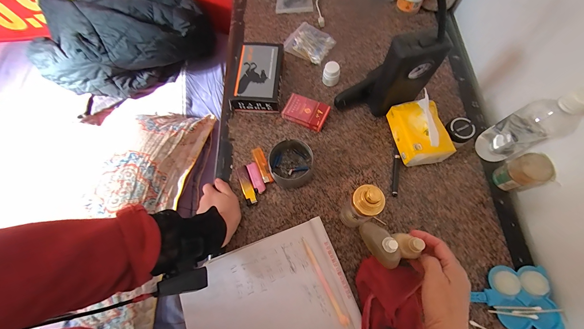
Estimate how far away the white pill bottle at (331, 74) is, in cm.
55.5
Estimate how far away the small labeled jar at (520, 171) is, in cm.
44.2
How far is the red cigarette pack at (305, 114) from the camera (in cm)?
53.7
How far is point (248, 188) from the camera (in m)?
0.484
